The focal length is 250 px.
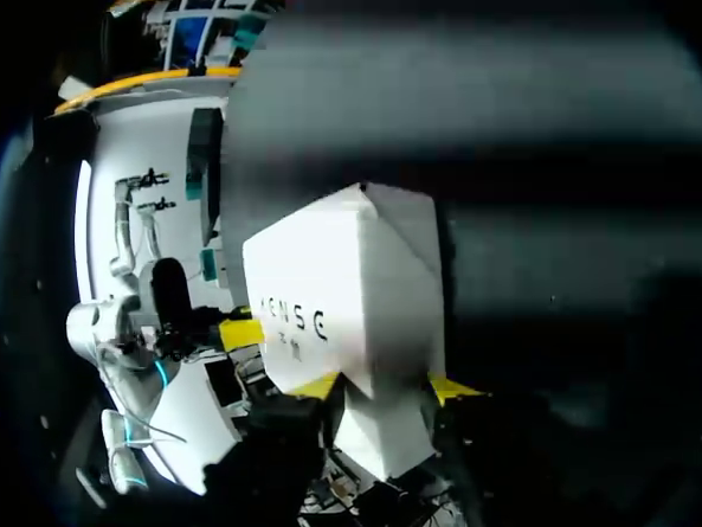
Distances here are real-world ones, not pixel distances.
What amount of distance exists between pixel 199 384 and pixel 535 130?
3.479m

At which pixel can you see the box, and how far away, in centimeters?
[348, 282], 9.3 centimeters

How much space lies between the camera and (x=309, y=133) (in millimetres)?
189

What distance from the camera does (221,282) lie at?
2.533 metres

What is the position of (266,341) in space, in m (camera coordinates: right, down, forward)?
(-0.079, 0.070, 0.212)

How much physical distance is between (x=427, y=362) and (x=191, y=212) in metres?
3.160

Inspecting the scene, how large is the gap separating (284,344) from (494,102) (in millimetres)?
189

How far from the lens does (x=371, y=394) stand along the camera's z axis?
3.63 inches

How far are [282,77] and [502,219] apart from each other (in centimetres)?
30.4

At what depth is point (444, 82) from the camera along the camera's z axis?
87 mm

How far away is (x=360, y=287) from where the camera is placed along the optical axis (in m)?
0.088

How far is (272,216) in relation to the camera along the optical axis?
0.275 metres

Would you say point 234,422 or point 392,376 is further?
point 234,422

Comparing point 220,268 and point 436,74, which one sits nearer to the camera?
point 436,74

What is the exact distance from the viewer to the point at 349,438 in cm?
11.4

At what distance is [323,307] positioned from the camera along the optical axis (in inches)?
4.41

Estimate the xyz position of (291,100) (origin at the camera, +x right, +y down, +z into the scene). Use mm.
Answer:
(-67, -172, 215)

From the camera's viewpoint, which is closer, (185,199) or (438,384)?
(438,384)
